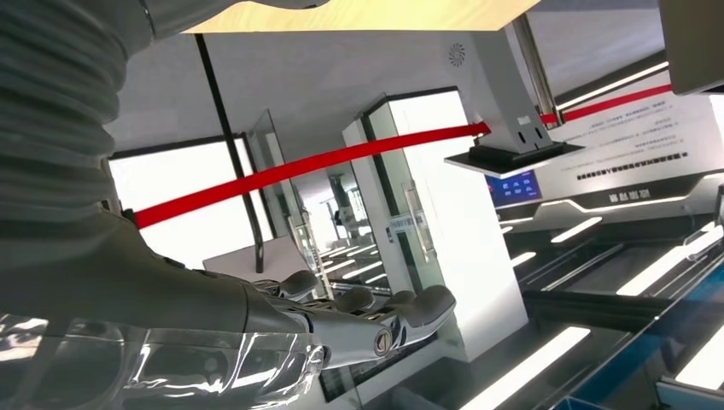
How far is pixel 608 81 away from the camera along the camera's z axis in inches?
257.25

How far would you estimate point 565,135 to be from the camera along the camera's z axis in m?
7.795

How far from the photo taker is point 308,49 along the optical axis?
2263 millimetres

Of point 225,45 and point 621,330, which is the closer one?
point 225,45

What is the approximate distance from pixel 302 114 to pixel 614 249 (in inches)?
239.83

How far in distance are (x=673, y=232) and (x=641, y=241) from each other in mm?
492

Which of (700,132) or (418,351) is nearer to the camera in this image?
(418,351)

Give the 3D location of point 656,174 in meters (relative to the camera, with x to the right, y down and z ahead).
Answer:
(5.476, -0.646, 6.751)

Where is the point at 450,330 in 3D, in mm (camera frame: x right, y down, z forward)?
(886, 1201, 3660)

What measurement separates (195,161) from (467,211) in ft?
8.673

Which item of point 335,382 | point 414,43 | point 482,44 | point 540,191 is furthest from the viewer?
point 540,191

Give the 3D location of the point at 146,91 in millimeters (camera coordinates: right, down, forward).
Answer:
(-1254, -687, 2130)

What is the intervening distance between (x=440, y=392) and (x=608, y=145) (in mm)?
6385

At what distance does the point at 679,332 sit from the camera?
3016mm

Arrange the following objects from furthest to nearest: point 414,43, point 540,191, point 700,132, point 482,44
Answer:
point 540,191 → point 700,132 → point 414,43 → point 482,44

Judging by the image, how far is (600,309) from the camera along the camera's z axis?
3825mm

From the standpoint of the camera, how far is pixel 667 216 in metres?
6.838

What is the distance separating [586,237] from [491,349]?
4756 millimetres

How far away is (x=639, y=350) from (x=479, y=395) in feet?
4.015

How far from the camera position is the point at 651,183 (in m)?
6.849

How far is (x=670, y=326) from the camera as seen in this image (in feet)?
9.733

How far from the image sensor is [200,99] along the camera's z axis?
2451 mm

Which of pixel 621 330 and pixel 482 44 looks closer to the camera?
pixel 482 44
